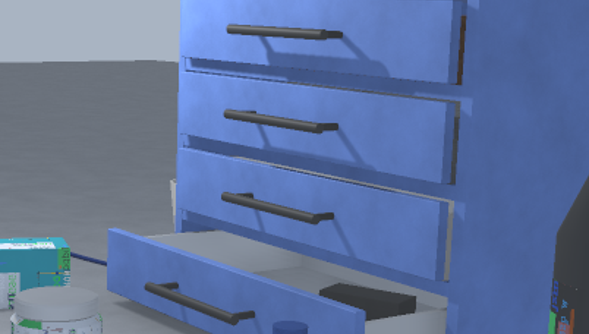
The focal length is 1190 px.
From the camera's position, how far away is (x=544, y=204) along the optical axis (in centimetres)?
118.0

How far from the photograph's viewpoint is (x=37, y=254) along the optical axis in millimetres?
1382

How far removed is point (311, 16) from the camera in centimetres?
125.4

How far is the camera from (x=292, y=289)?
1149mm

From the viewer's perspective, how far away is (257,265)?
1.554 metres

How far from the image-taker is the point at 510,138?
1137 millimetres

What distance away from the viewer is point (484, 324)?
3.769ft

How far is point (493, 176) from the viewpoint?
1128mm

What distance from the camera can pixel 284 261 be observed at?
1.582 meters
